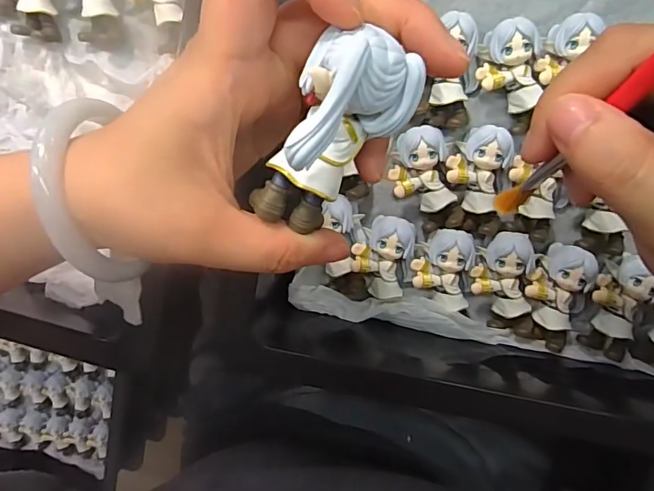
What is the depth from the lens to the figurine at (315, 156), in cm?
13.1
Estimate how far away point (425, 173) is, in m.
0.273
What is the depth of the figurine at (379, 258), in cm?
29.1
